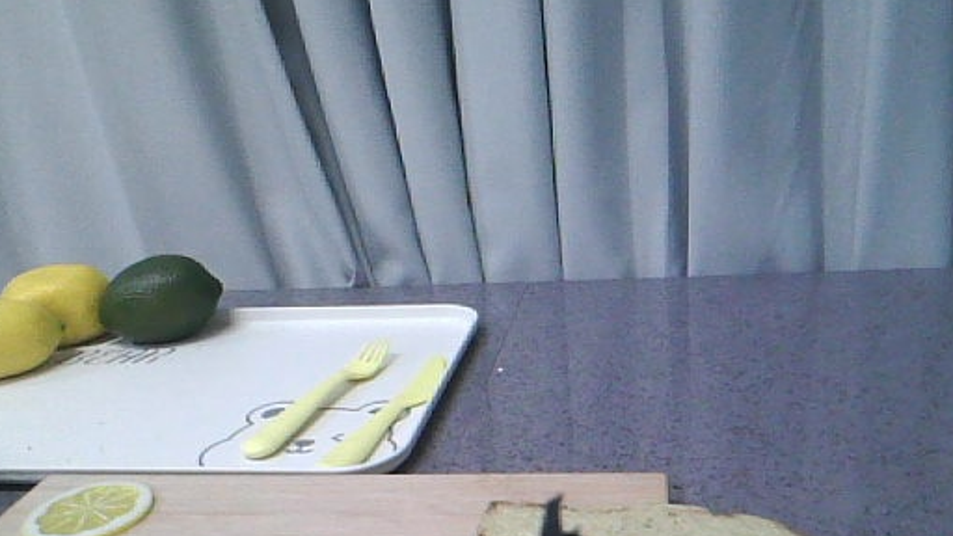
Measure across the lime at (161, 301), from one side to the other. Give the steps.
True size: about 6.5 cm
Edges: (161, 255), (161, 341)
Size in the image = 341 - 255 = 86 px
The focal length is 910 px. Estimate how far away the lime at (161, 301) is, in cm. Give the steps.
Depth = focal length * true size / size in the image = 910 * 6.5 / 86 = 68.8 cm
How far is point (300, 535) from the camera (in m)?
0.421
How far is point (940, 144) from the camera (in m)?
0.718
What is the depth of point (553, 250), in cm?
80.4
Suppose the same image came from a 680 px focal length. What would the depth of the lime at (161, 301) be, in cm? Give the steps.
Depth = focal length * true size / size in the image = 680 * 6.5 / 86 = 51.4 cm
